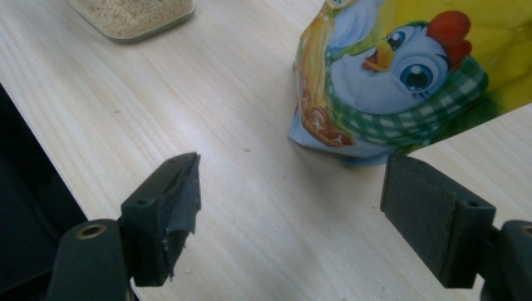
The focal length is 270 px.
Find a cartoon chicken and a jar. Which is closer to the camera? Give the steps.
Cartoon chicken: at (387, 88), depth ≈ 9.9 cm
Jar: at (128, 20), depth ≈ 16.9 cm
Depths: 9.9 < 16.9
Closer to the camera: cartoon chicken
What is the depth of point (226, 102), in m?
0.17
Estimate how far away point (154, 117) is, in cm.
15.7
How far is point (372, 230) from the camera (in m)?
0.15
